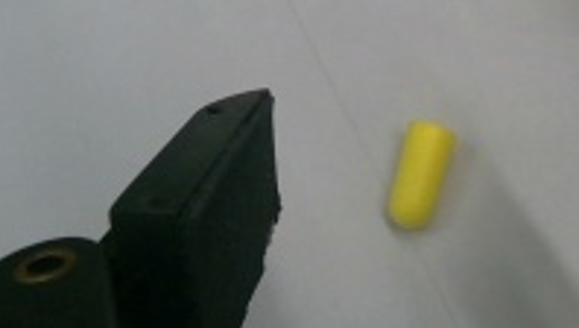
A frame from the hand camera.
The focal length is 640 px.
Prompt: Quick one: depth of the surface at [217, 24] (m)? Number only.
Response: 0.187

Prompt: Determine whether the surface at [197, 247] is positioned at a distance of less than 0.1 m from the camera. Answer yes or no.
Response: Yes.

